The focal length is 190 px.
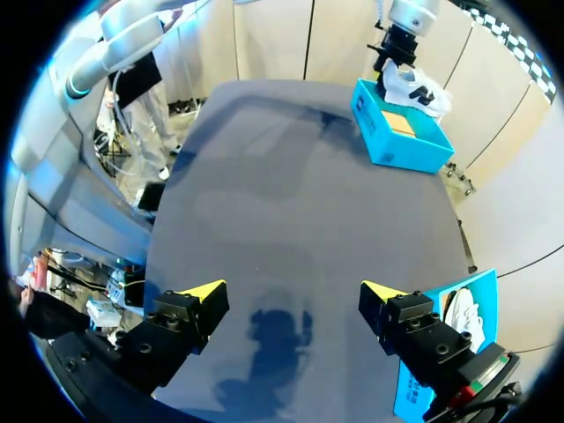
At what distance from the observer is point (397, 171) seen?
0.542 m

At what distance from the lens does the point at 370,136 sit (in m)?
0.535

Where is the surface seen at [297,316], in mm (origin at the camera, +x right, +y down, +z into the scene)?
(6, 211, 353)

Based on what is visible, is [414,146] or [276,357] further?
[414,146]

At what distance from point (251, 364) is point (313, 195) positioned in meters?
0.437

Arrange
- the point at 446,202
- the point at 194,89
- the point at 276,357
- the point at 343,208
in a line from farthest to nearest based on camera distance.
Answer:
the point at 194,89 → the point at 446,202 → the point at 343,208 → the point at 276,357

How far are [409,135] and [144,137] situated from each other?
169.2 centimetres

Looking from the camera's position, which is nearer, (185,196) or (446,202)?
(185,196)

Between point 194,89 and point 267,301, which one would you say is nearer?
point 267,301

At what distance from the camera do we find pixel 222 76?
1553 millimetres

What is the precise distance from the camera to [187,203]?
44.4 cm

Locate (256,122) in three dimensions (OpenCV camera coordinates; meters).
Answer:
(-0.133, -0.334, 0.591)

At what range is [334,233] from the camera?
438 mm

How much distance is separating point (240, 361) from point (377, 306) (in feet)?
1.232

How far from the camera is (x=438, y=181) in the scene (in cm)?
55.1

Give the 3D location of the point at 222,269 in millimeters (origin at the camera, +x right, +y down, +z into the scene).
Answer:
(-161, 117, 383)

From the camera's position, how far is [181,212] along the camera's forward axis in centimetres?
43.1

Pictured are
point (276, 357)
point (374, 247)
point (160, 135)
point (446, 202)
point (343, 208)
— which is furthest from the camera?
point (160, 135)

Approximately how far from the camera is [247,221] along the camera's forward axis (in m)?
0.435

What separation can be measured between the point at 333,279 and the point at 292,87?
829 mm

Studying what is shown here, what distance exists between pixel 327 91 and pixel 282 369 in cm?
104.3

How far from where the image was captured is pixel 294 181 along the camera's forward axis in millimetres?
491

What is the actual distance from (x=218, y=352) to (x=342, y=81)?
2147mm
